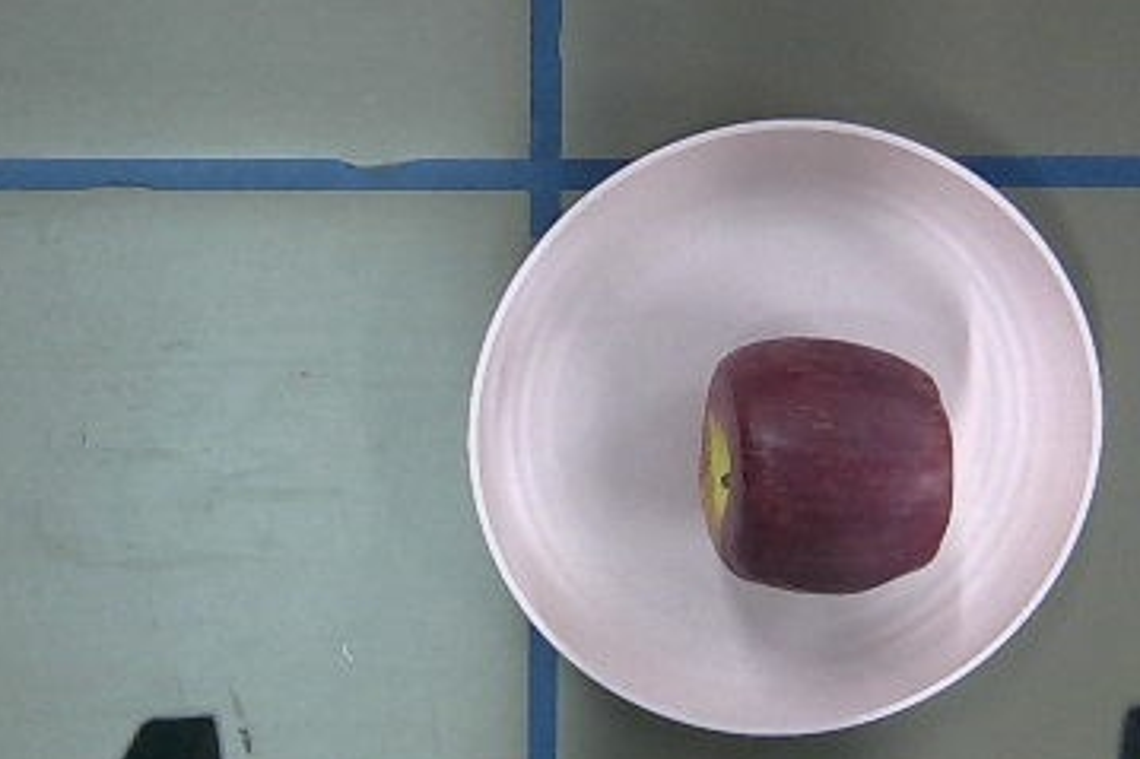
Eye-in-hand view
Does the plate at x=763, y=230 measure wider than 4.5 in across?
yes
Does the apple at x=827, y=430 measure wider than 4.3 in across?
no
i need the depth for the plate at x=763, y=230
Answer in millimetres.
I'd say 470 mm.
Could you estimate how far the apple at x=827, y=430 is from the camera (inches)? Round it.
Around 16 in.
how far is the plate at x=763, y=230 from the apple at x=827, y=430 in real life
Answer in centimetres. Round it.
Around 9 cm, point to point.
